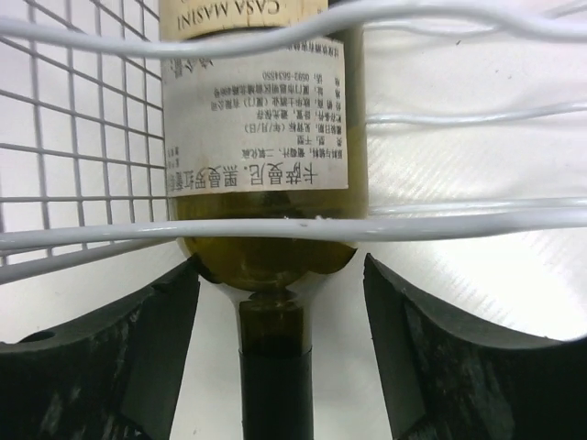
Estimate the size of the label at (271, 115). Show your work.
Real size ≈ 5.3 cm
Opposite edges: (165, 121), (345, 112)
Size in pixels = √((345 - 165)² + (121 - 112)²) = 180 px
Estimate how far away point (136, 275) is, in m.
0.203
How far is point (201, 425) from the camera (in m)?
0.201
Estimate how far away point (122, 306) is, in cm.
9.7
